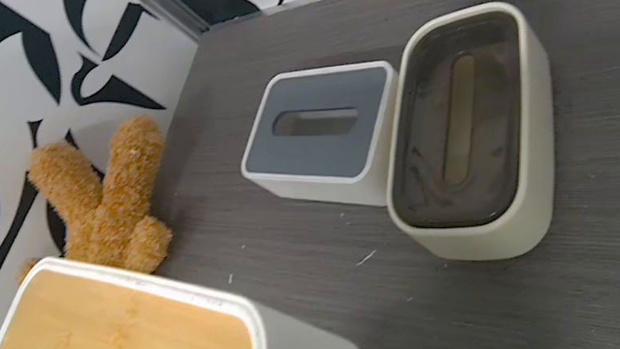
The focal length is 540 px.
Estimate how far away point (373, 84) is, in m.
0.54
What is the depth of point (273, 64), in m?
0.79
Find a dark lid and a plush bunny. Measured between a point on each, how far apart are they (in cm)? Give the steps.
Dark lid: pixel (460, 107), depth ≈ 45.9 cm
Plush bunny: pixel (112, 231), depth ≈ 69.9 cm
Difference across the image ≈ 41.5 cm
Depth difference = 69.9 − 45.9 = 24.0 cm
Total distance = √(difference across the image² + depth difference²) = √(41.5² + 24.0²) = 47.9 cm
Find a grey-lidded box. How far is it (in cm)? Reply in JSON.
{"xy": [316, 154], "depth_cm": 54.7}
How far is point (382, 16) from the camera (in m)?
0.68
